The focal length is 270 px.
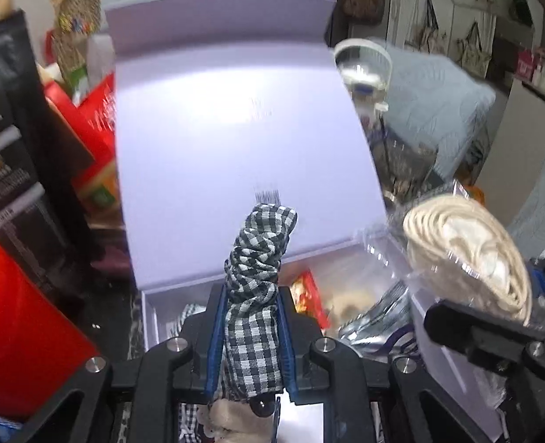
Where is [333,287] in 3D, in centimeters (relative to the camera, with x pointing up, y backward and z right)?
(-5.8, -22.9, 5.4)

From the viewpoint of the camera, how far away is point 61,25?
0.22m

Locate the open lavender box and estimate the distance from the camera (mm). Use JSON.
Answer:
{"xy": [232, 137], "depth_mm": 209}

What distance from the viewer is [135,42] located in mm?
189

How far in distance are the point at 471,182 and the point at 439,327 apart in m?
1.93

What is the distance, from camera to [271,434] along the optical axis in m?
0.13

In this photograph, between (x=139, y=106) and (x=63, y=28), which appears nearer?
(x=139, y=106)

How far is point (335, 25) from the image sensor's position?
2.24 meters

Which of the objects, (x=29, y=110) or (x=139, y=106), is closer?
(x=29, y=110)

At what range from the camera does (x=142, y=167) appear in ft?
0.62

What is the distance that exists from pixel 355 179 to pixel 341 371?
0.19m

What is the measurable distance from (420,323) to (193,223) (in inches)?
6.91

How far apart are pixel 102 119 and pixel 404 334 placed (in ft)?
1.22

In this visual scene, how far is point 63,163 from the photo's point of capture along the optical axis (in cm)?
15.7

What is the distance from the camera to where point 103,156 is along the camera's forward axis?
0.580 ft

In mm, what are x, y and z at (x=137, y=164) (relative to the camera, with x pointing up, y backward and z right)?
(45, -188, -104)

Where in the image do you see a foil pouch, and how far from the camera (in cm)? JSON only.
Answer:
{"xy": [373, 322], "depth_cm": 15.8}

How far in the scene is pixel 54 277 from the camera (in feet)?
0.56

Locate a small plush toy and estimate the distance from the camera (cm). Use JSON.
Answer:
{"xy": [227, 436], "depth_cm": 10.9}

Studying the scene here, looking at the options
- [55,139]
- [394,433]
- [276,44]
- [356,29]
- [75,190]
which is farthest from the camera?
[356,29]

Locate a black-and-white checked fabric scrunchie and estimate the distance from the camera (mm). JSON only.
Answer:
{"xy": [256, 273], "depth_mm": 107}
